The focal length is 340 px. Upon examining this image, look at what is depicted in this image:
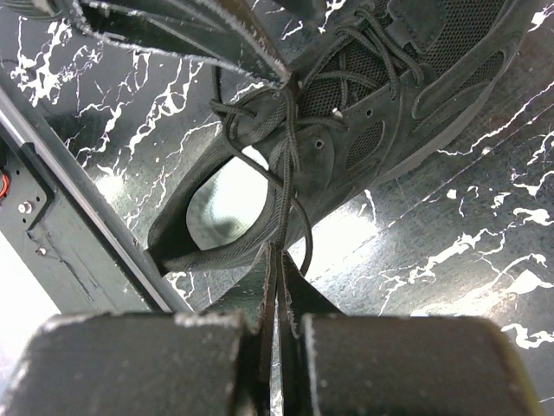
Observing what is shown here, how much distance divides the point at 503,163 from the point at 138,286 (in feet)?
1.16

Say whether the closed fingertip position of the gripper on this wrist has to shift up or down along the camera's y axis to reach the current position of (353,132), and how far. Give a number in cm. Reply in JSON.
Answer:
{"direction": "up", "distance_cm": 6.0}

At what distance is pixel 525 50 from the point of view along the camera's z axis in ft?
0.70

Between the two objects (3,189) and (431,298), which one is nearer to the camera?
(431,298)

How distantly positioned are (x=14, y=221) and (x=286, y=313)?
0.47m

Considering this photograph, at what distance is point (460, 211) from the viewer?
9.57 inches

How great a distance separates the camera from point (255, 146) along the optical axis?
173mm

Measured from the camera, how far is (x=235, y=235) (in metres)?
0.25

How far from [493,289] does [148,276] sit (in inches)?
12.59

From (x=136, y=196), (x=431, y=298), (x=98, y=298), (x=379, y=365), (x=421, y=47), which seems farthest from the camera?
(x=98, y=298)

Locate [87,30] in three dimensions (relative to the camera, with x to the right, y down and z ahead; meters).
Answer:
(-0.073, -0.068, 0.126)

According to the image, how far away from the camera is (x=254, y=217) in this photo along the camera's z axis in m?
0.24

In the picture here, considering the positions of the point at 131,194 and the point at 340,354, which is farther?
the point at 131,194

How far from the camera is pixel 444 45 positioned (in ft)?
0.55

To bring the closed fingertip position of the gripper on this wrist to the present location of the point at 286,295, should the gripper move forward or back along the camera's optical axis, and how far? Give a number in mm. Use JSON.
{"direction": "back", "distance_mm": 58}

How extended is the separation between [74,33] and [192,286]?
0.28 m

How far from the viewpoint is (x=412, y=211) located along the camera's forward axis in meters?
0.26

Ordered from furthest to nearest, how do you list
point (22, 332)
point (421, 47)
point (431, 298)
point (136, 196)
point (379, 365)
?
point (22, 332), point (136, 196), point (431, 298), point (421, 47), point (379, 365)

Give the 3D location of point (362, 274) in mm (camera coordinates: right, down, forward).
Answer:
(67, 51, 277)

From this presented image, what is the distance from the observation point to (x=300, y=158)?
17.0cm

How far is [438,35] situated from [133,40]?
0.463 ft

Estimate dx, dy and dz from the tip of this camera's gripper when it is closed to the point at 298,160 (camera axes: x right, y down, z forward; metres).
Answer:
(0.011, -0.045, 0.019)

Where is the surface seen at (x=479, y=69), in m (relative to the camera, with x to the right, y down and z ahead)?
(0.108, -0.077, 0.181)

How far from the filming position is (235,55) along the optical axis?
136 mm

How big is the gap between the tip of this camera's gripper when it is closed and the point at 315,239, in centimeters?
14.0

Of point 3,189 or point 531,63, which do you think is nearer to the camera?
point 531,63

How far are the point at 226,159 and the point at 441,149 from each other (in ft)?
0.50
